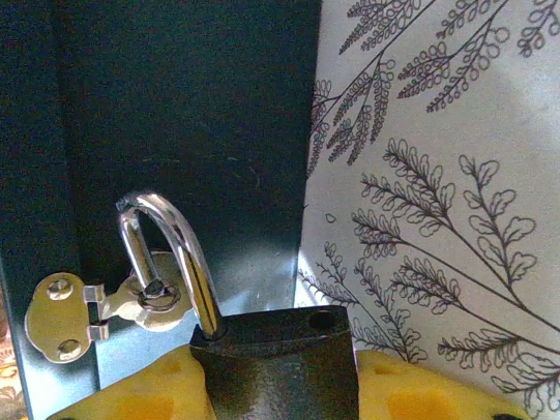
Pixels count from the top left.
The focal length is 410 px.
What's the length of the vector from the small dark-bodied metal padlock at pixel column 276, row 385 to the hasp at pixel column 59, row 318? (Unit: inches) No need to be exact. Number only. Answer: 2
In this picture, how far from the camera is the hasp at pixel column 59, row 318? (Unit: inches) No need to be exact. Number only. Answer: 4
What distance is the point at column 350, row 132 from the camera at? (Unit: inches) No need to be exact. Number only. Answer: 4
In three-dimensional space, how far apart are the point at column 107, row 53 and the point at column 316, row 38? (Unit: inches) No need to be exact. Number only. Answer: 2
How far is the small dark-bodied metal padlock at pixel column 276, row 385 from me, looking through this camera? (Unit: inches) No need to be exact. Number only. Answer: 3
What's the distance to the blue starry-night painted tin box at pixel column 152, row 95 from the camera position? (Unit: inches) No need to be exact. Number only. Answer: 3
